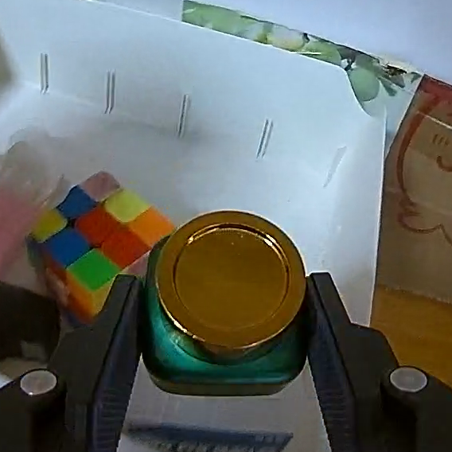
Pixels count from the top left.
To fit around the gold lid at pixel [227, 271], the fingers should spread 3 centimeters.
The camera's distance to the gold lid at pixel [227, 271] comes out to 10 centimeters.
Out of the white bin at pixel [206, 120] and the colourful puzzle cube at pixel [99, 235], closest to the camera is the colourful puzzle cube.
